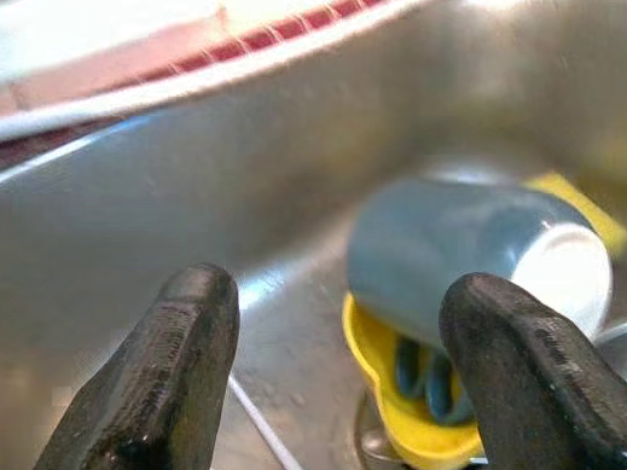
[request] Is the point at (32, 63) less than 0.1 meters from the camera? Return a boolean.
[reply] False
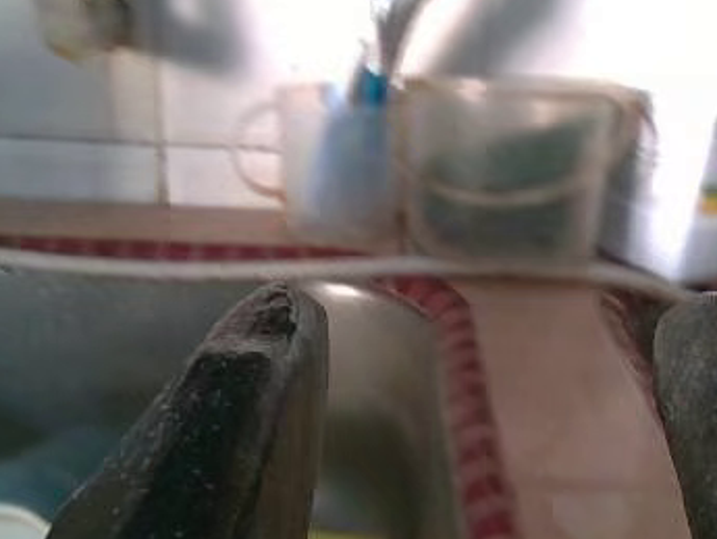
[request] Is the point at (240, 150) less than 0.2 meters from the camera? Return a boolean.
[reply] False
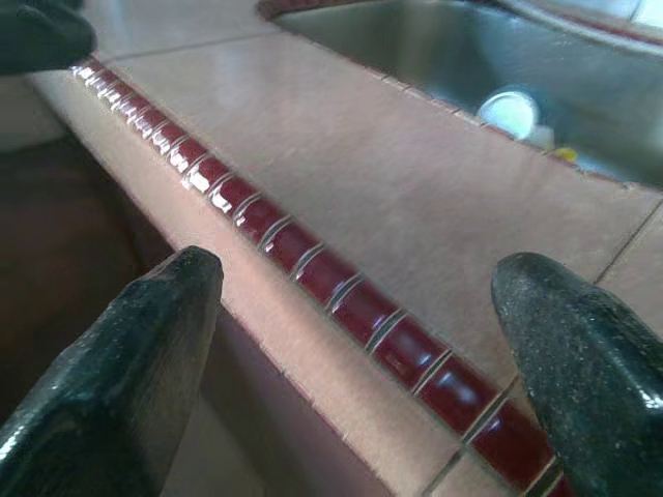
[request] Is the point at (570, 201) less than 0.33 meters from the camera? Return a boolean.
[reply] True
